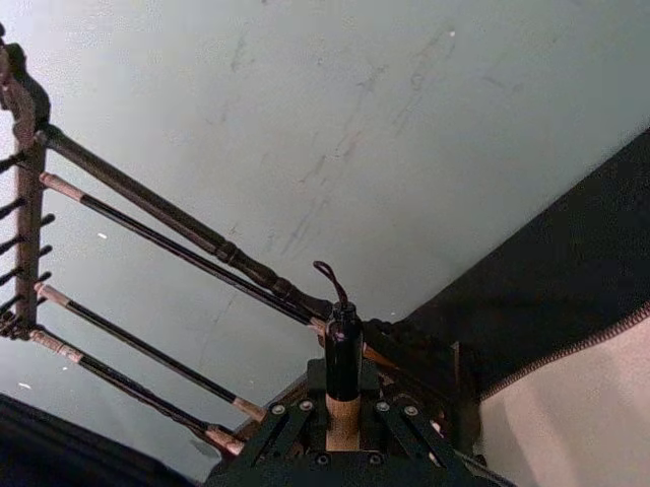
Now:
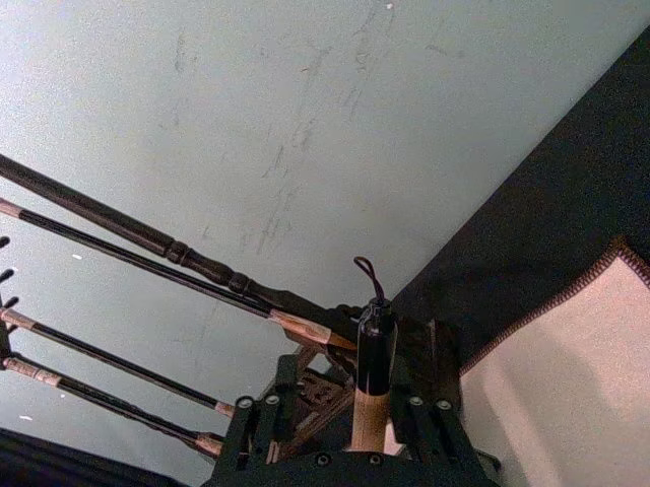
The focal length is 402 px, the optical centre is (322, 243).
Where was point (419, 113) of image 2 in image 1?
[465, 139]
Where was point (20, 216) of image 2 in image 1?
[82, 200]
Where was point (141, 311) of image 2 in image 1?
[157, 296]
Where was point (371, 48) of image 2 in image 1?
[427, 72]
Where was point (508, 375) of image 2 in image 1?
[532, 408]
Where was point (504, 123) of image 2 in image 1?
[546, 159]
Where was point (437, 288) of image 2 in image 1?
[459, 310]
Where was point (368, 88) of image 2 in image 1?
[418, 110]
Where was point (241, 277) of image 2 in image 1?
[284, 283]
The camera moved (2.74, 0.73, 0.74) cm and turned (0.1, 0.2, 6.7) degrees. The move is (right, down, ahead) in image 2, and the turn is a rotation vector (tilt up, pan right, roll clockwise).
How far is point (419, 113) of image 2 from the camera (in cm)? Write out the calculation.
In image 1: (465, 139)
Lens distortion: small
Without the rotation = (465, 139) rotated by (-0.1, -0.2, -6.7) degrees = (450, 124)
Parallax in x = 450 − 419 = 31 px
Pixels from centre = 450 − 322 = 128 px
Depth = (focal length × move right − pixels from centre × move ahead) / parallax = (402 × 2.74 − 128 × 0.74) / 31 = (1101.48 − 94.72) / 31 = 1006.76 / 31 = 32.5 cm
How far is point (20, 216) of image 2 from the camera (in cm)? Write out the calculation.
In image 1: (82, 200)
Lens distortion: small
Without the rotation = (82, 200) rotated by (-0.1, -0.2, -6.7) degrees = (77, 229)
Parallax in x = 77 − 20 = 57 px
Pixels from centre = 77 − 322 = -245 px
Depth = (focal length × move right − pixels from centre × move ahead) / parallax = (402 × 2.74 − (-245) × 0.74) / 57 = (1101.48 − (-181.3)) / 57 = 1282.78 / 57 = 22.5 cm
